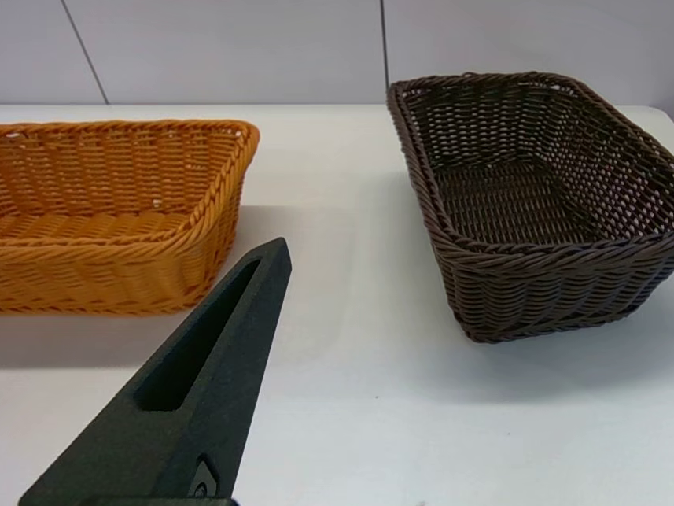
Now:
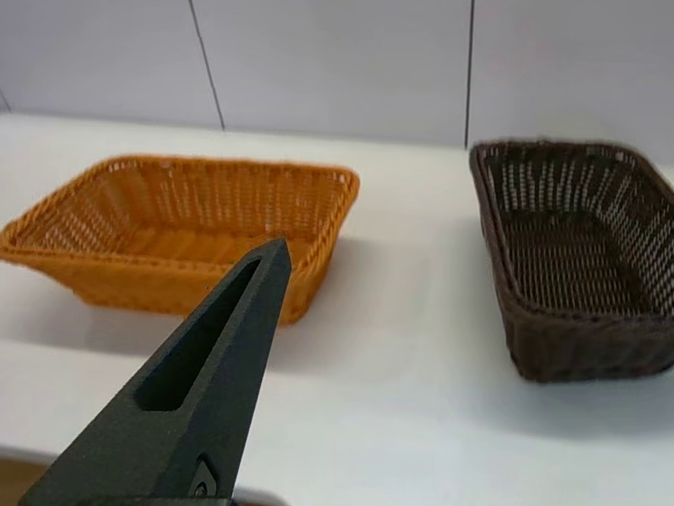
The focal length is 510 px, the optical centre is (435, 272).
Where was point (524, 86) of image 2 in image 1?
[445, 24]
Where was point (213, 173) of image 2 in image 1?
[77, 139]
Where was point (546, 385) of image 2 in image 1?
[499, 344]
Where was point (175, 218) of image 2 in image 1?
[38, 199]
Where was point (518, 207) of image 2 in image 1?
[449, 151]
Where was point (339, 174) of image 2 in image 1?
[233, 127]
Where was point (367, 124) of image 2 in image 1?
[274, 83]
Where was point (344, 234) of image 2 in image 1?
[248, 199]
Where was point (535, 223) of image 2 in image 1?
[469, 170]
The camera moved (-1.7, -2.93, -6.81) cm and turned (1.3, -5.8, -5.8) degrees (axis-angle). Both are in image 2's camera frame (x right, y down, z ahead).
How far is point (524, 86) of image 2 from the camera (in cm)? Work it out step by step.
In image 1: (445, 24)
Lens distortion: small
With the camera's turn undone = (445, 24) rotated by (-1.3, 5.8, 5.8) degrees = (521, 41)
Disparity in y = 41 - 86 = -45 px
Pixels from centre = 41 - 272 = -231 px
Depth = (focal length × move down - pixels from centre × move ahead) / disparity = (510 × (-2.93) - (-231) × (-6.81)) / (-45) = (-1494.3 - 1573.11) / (-45) = -3067.41 / (-45) = 68.2 cm
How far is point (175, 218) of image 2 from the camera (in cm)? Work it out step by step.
In image 1: (38, 199)
Lens distortion: small
With the camera's turn undone = (38, 199) rotated by (-1.3, 5.8, 5.8) degrees = (124, 181)
Disparity in x = 124 - 175 = -51 px
Pixels from centre = 124 - 435 = -311 px
Depth = (focal length × move right - pixels from centre × move ahead) / disparity = (510 × (-1.7) - (-311) × (-6.81)) / (-51) = (-867 - 2117.91) / (-51) = -2984.91 / (-51) = 58.5 cm
